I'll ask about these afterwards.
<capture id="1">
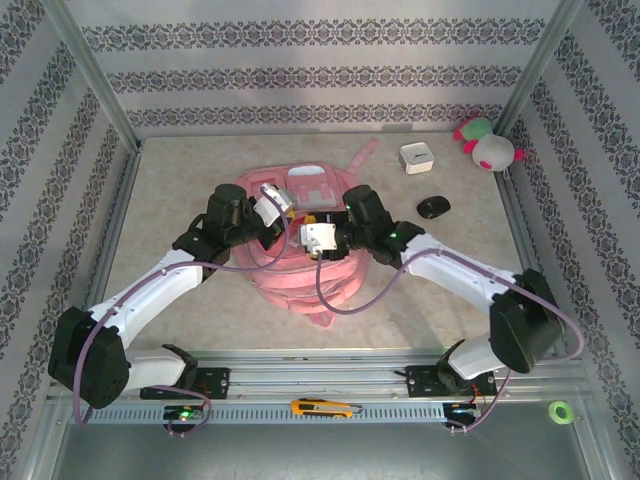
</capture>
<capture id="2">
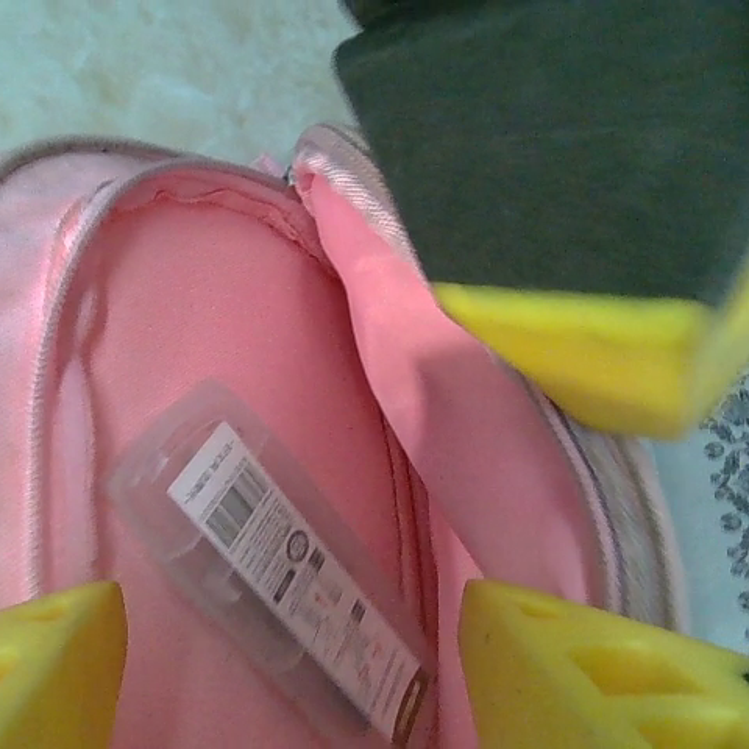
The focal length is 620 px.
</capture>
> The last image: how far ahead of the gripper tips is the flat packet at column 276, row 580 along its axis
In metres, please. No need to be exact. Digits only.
0.05
